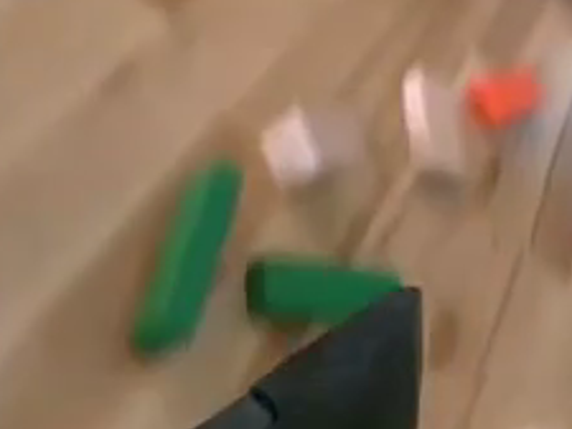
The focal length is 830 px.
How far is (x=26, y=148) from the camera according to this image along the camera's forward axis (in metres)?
0.331

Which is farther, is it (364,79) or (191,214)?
(364,79)

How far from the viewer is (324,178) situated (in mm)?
410

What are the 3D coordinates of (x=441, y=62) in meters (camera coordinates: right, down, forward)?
(0.096, -0.095, 0.504)

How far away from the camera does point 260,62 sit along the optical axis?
41.5 cm

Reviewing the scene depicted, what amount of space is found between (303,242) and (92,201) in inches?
3.75

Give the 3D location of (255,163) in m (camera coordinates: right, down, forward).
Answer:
(-0.012, -0.023, 0.389)

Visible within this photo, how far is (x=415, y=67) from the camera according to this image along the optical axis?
48.6 centimetres

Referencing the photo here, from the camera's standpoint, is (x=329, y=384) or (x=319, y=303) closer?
(x=329, y=384)

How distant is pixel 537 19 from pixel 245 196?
0.336 metres

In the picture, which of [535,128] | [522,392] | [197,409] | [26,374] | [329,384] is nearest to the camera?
[329,384]

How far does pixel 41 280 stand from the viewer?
0.314 m

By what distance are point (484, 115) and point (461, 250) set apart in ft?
0.335

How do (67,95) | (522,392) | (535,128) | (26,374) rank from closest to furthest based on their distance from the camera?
(26,374)
(67,95)
(522,392)
(535,128)

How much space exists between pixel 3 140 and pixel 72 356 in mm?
82

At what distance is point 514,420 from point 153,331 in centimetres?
20.6

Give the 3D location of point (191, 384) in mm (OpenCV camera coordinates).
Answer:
(-33, 64, 329)

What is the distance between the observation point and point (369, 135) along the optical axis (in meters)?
0.440

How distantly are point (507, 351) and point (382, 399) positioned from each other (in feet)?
1.241

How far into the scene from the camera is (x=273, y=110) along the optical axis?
0.407 m

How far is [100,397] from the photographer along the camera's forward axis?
0.309 m

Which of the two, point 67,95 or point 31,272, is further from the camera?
point 67,95

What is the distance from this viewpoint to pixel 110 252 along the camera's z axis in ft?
1.093
